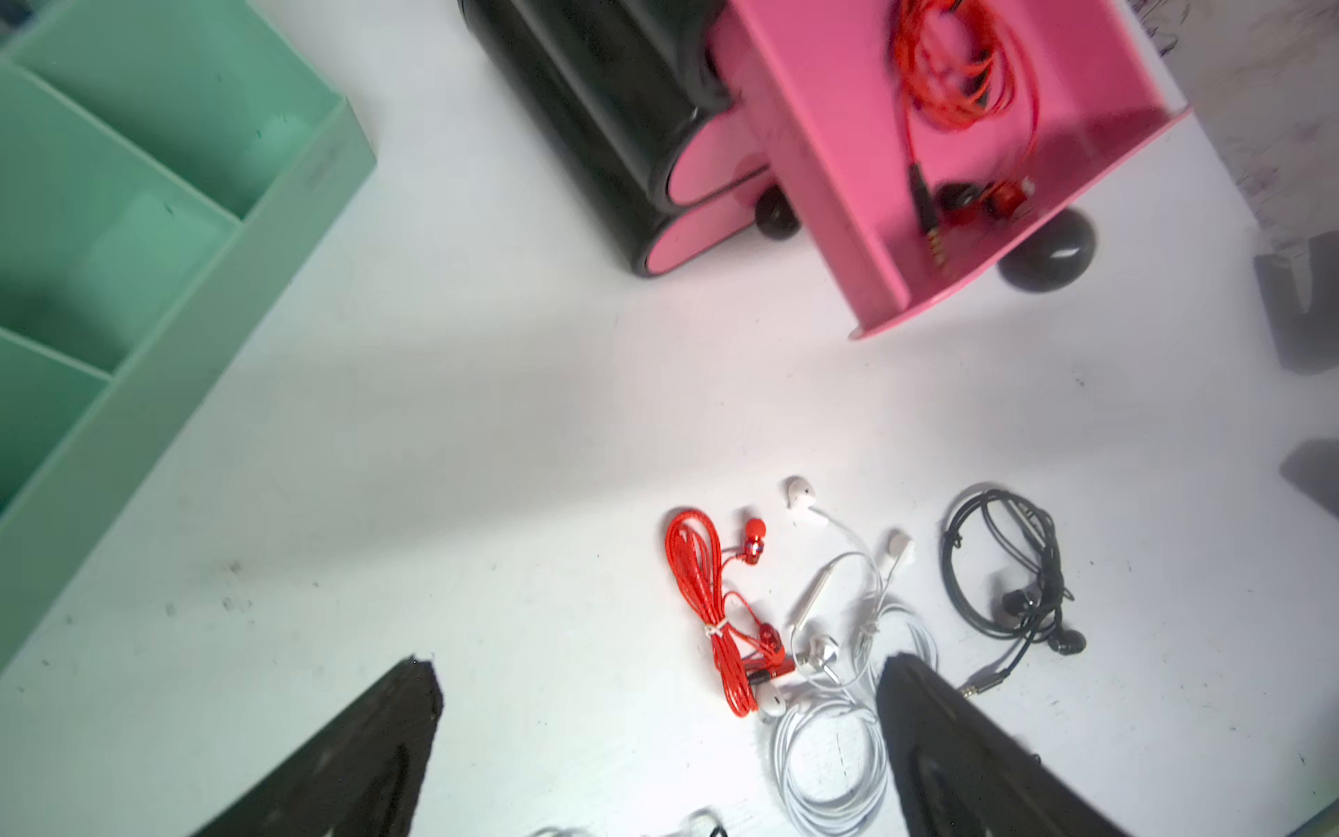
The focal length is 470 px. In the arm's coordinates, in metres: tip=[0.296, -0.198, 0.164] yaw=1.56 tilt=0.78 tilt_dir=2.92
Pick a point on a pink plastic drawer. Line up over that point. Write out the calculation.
Pink plastic drawer: at (802, 54)
Going straight down, the gripper lands at: (599, 610)
Offset right in the image ≈ 0.059 m
Offset up in the image ≈ 0.194 m
Image right, in the arm's axes = (cos(yaw), sin(yaw)) = (cos(1.56), sin(1.56)) = (0.011, 1.000)
Image up, in the arm's axes = (-sin(yaw), cos(yaw)) = (-1.000, 0.011)
Move = offset right × image right + offset up × image up = 0.059 × (0.011, 1.000) + 0.194 × (-1.000, 0.011) = (-0.193, 0.061) m
Target = tip + move = (0.296, -0.198) + (-0.193, 0.061) = (0.103, -0.137) m
Length of the move = √((-0.193)² + 0.061²) = 0.202 m
Lined up before the move (within 0.02 m)? 0.202 ≥ 0.02, so no
